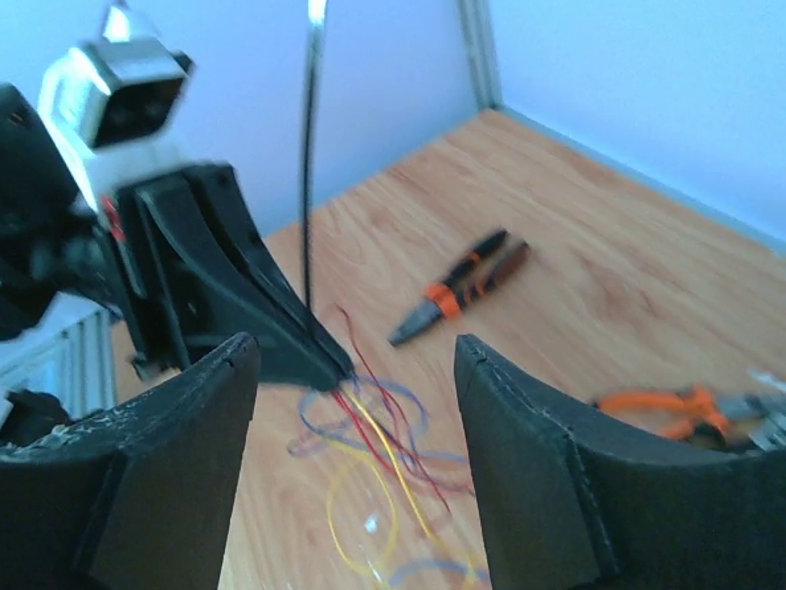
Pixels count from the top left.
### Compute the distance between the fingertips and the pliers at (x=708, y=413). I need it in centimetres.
39.7 centimetres

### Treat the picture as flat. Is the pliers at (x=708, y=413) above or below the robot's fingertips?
below

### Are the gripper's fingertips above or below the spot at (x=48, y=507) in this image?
above

